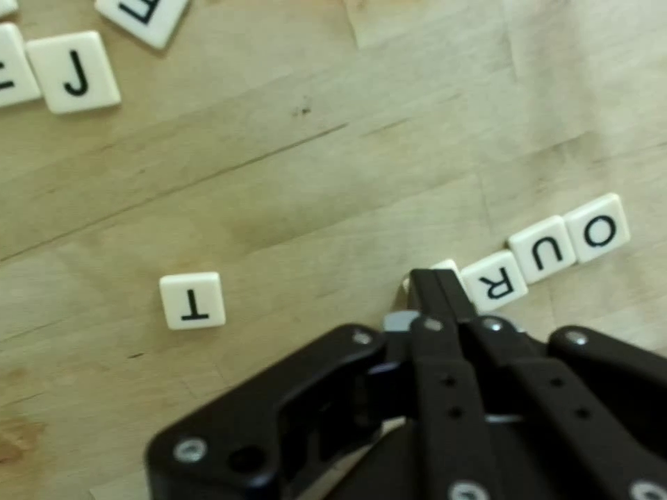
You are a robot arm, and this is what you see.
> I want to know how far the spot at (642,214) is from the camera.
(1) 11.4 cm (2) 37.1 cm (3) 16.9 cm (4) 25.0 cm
(3)
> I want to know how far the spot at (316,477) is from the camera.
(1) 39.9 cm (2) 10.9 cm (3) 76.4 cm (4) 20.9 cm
(2)
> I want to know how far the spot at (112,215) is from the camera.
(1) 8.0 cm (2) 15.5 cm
(2)
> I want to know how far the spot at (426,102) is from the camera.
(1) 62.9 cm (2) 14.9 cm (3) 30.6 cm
(2)
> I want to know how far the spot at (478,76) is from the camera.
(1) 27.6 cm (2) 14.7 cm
(2)
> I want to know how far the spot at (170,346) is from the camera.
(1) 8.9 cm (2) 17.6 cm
(2)
